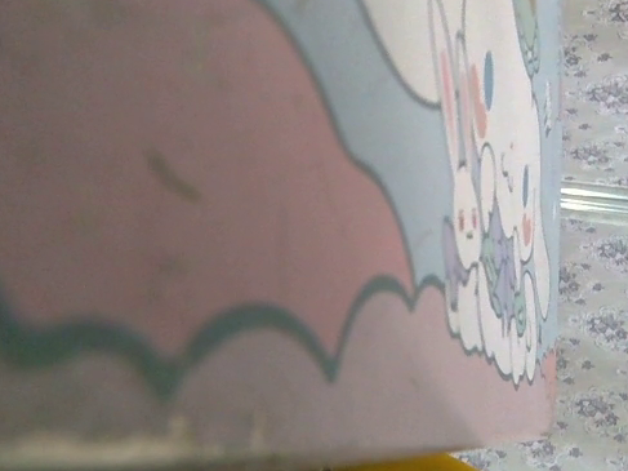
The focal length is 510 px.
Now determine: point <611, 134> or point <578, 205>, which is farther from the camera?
point <578, 205>
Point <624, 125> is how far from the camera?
about 66.0cm
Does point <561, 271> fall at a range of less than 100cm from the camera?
yes
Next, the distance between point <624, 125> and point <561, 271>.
about 21.4cm
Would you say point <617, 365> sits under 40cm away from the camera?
no
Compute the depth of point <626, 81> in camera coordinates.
about 60.5cm
